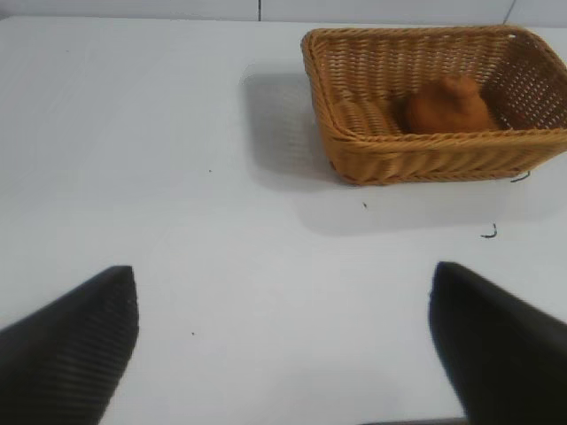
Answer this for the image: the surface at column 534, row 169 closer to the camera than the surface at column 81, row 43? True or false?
true
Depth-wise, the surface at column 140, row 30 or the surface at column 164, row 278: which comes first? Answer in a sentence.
Of the two, the surface at column 140, row 30 and the surface at column 164, row 278, the one nearest the camera is the surface at column 164, row 278.
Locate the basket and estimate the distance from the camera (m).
column 425, row 155, 0.421 m
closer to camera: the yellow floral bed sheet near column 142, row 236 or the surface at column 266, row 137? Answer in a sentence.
I can't find the yellow floral bed sheet in this picture.
